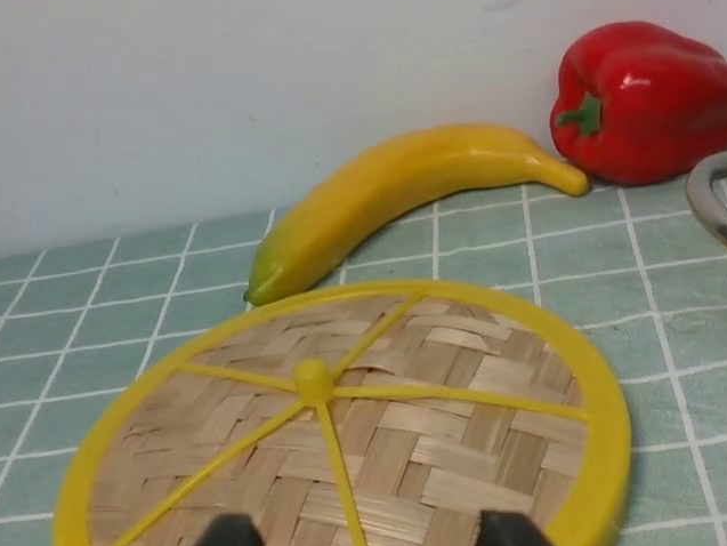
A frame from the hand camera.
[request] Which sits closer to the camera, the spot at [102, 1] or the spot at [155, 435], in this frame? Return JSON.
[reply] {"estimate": "spot at [155, 435]"}
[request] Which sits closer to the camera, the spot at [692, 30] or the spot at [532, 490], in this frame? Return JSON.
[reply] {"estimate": "spot at [532, 490]"}
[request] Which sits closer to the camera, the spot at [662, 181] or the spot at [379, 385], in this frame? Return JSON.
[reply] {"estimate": "spot at [379, 385]"}
